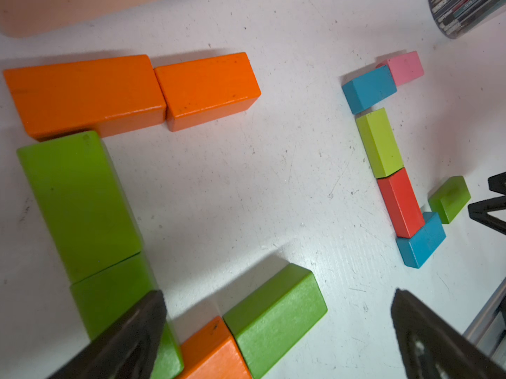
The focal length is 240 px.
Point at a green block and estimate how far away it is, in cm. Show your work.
Location: (269, 321)
Edge pixels: (239, 348), (318, 287)
Apparent span = sqrt((318 - 239)^2 + (348 - 287)^2) = 100 px
True span: about 5.8 cm
Distance from the camera = focal length * true span / apparent span = 240 * 5.8 / 100 = 13.9 cm
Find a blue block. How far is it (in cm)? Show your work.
Location: (370, 87)
Edge pixels: (363, 75), (376, 103)
Apparent span = sqrt((376 - 363)^2 + (103 - 75)^2) = 31 px
True span: about 2.8 cm
Distance from the camera = focal length * true span / apparent span = 240 * 2.8 / 31 = 21.7 cm
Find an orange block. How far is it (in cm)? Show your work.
Location: (102, 96)
Edge pixels: (81, 61), (89, 129)
Apparent span = sqrt((89 - 81)^2 + (129 - 61)^2) = 68 px
True span: about 3.1 cm
Distance from the camera = focal length * true span / apparent span = 240 * 3.1 / 68 = 10.9 cm
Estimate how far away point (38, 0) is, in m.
0.110
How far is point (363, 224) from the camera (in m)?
0.220
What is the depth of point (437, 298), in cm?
25.7
